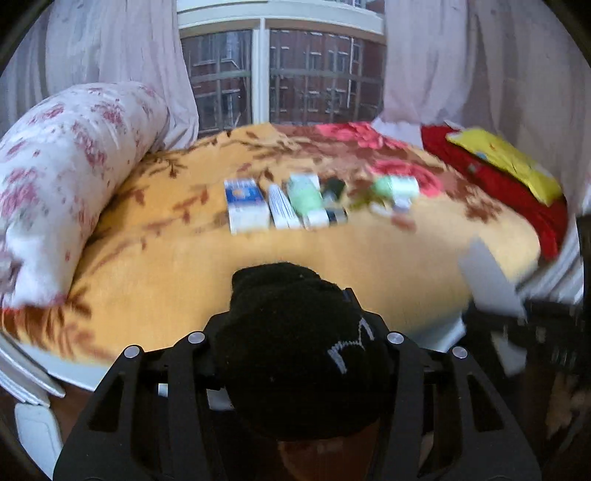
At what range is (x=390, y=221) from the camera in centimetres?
32.0

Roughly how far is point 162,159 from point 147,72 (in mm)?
314

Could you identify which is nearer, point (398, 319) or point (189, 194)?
point (398, 319)

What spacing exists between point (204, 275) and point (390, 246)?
0.210 metres

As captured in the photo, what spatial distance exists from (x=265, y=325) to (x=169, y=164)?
0.570 meters

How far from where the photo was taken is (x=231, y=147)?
1.866 ft

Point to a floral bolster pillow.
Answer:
[62, 181]

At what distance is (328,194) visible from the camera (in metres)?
0.377

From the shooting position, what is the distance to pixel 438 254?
0.806 ft

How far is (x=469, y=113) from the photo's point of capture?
2.048ft

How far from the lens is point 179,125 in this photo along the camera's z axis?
591 millimetres

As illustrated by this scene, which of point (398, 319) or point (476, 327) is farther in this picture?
point (398, 319)

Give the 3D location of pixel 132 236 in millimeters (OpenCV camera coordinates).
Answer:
(-239, -6, 267)

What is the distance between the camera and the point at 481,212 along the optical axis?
0.345 metres

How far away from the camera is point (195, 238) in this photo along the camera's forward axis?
0.271m

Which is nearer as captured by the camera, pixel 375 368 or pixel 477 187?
pixel 375 368

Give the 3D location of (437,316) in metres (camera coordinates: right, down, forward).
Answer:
(0.146, 0.080, 0.196)

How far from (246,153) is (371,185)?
1.040 ft
